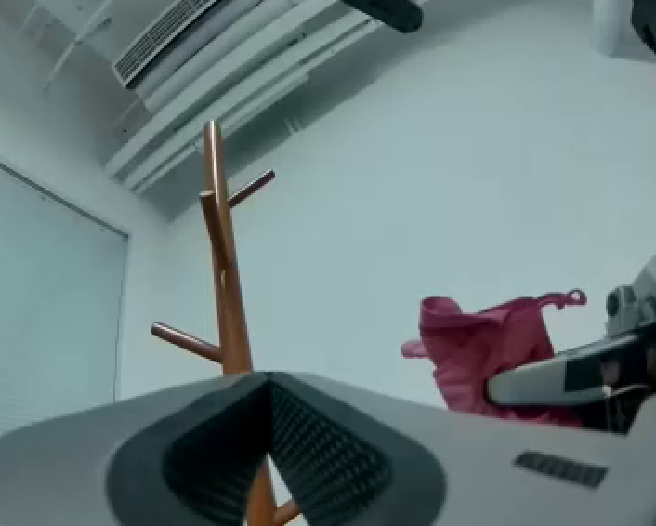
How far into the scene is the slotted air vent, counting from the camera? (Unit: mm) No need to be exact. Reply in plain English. Looks like 857 millimeters.
